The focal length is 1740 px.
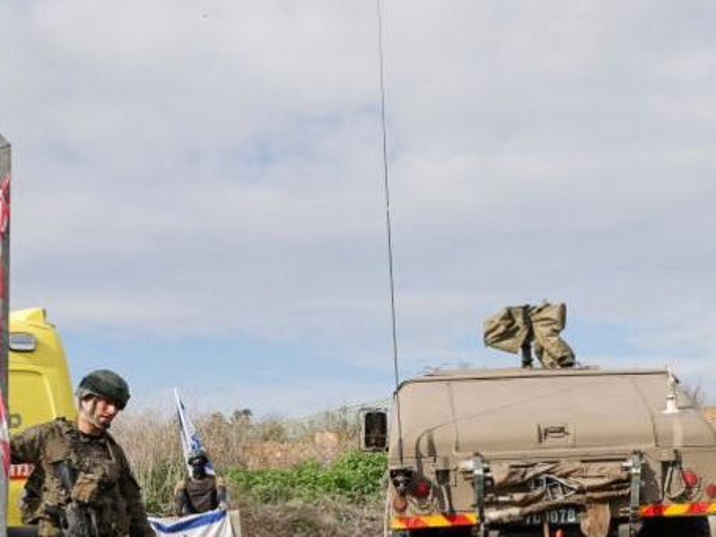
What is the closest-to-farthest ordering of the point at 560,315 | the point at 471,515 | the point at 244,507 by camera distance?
the point at 471,515 → the point at 560,315 → the point at 244,507

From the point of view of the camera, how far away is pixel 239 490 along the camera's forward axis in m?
25.1

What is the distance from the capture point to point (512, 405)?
12247mm

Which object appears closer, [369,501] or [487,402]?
[487,402]

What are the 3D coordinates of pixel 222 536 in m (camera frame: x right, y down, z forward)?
(-1.50, 2.98, 19.57)

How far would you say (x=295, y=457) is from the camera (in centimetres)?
3273

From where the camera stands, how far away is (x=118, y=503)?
803 centimetres

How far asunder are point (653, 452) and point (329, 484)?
14.6 meters

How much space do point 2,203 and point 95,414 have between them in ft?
4.89

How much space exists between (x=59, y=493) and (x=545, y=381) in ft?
18.4

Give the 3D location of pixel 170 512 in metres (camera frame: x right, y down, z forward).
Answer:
(-2.50, 3.27, 23.66)

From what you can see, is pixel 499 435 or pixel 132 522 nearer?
pixel 132 522

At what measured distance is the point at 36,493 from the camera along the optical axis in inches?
312

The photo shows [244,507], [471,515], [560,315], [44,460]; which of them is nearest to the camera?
[44,460]

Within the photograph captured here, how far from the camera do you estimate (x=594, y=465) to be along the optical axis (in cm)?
1142

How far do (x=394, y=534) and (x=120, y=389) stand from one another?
156 inches

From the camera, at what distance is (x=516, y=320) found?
1408 cm

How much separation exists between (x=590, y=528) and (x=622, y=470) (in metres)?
0.46

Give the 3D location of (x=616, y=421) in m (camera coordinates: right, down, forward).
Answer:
(1.77, 1.05, 11.85)

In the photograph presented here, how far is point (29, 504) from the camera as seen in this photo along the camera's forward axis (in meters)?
7.93

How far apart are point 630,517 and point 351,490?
580 inches

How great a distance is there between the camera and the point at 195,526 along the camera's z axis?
19531 millimetres

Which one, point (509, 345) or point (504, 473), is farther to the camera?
point (509, 345)
